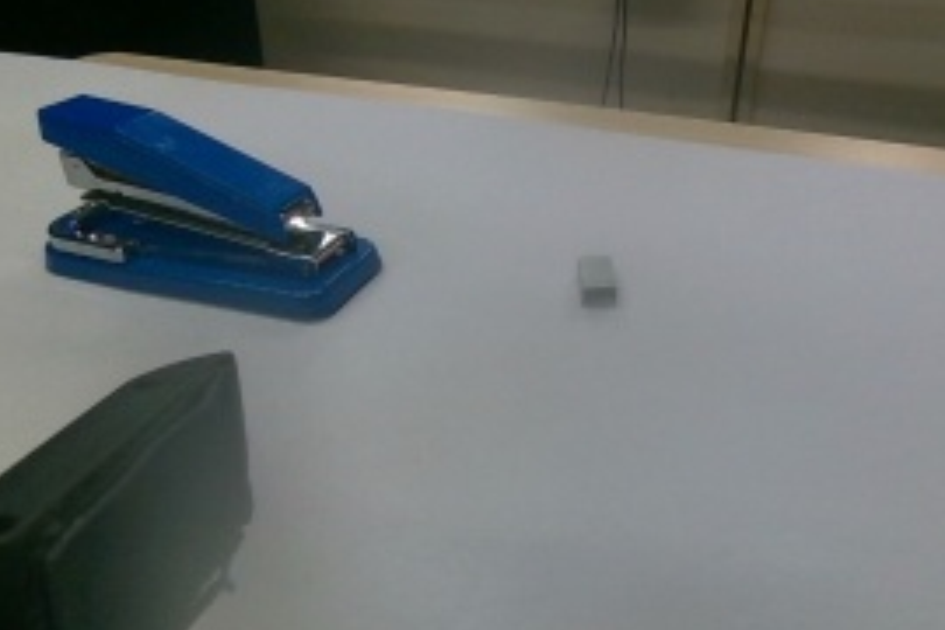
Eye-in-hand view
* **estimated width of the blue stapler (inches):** 2
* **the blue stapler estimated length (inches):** 5
